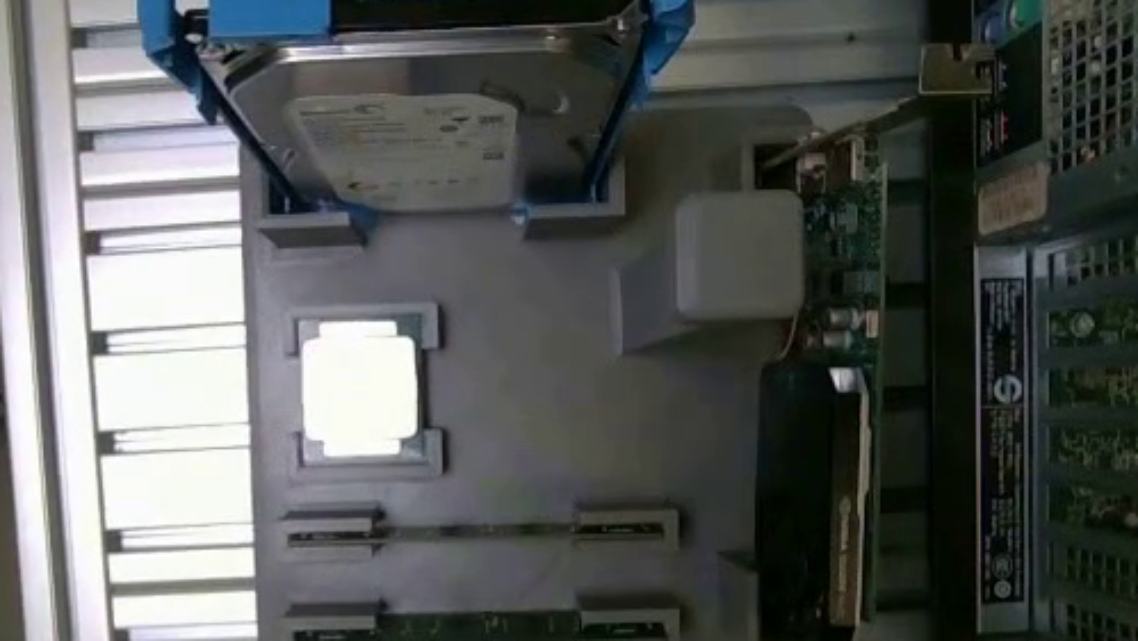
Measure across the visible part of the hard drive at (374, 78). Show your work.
True span ≈ 11.3 cm
Endpoints: (183, 85), (659, 68)
Span in pixels = √((659 - 183)² + (85 - 68)²) = 476 px
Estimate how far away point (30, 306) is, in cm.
35.6
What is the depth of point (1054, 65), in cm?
27.5
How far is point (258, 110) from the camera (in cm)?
22.8
